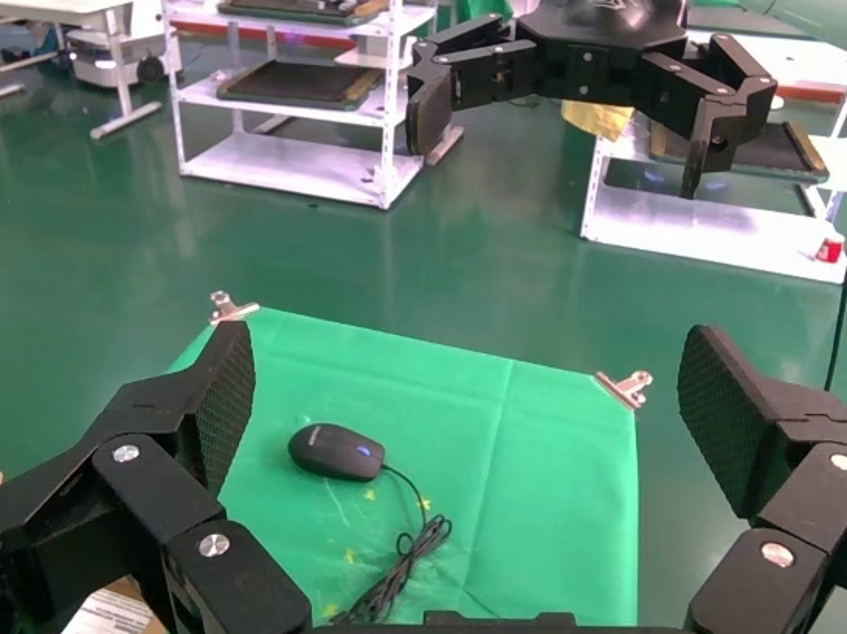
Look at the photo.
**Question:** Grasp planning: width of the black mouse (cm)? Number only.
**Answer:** 5.2

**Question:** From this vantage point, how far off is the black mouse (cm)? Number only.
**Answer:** 72.2

